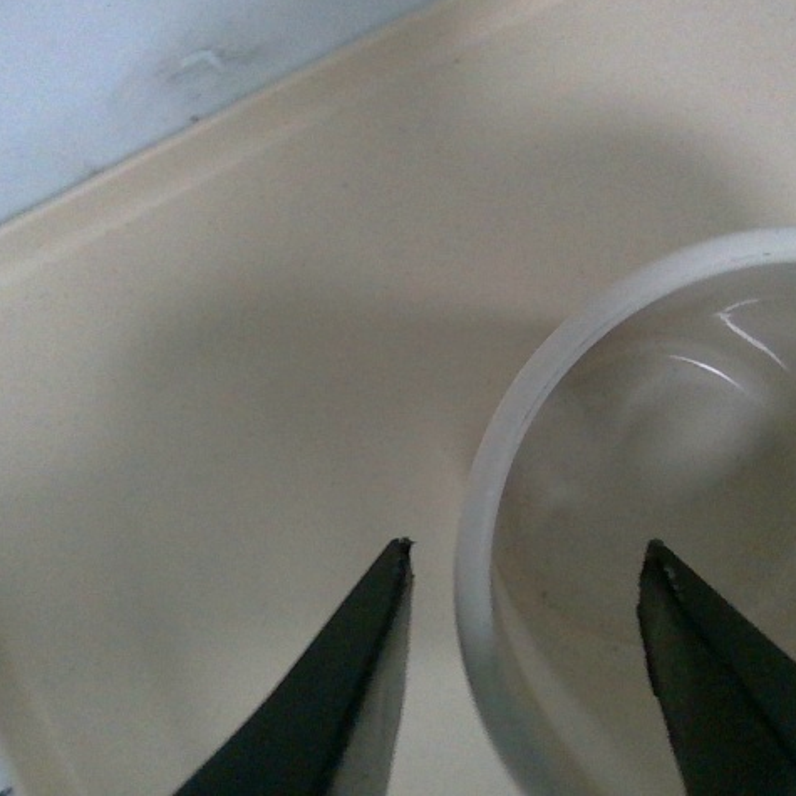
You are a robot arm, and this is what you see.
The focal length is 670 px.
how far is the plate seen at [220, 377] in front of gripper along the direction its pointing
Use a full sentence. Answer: Looking down the gripper's axis, the fingertips are behind the plate seen at [220, 377] by 3.1 inches.
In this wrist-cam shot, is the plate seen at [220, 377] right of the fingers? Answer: No.
